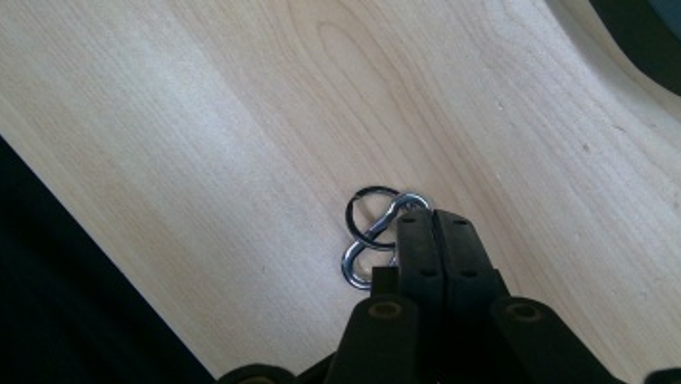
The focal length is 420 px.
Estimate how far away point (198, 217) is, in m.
0.182
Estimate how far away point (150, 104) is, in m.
0.176
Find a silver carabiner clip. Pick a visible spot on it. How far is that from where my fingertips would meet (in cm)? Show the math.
Where the fingertips would meet: pixel (429, 254), depth ≈ 11.2 cm
Silver carabiner clip: pixel (407, 200), depth ≈ 18.0 cm
Forward = object depth - fingertip depth = 18.0 - 11.2 = 6.8 cm
Right of the fingertips ≈ -0.4 cm
Down from the fingertips ≈ -1.9 cm
Distance = √(forward² + right² + down²) = √(6.8² + (-0.4)² + (-1.9)²) = 7.1 cm
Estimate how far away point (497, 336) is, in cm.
7.0
